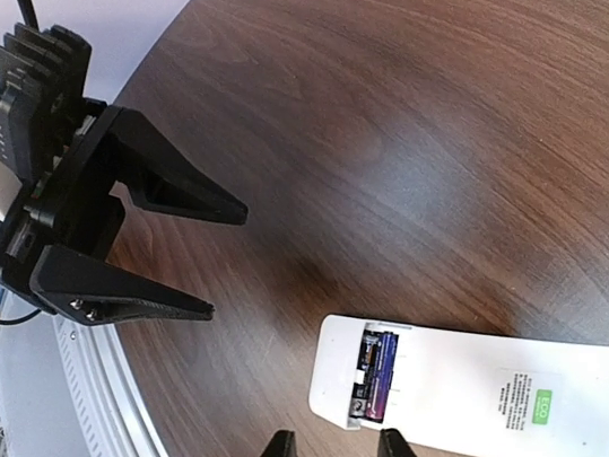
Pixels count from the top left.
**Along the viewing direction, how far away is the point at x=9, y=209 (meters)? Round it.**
0.13

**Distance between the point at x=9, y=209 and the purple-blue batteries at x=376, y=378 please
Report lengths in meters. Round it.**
0.19

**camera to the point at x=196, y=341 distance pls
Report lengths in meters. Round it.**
0.27

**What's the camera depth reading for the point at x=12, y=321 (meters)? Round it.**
0.55

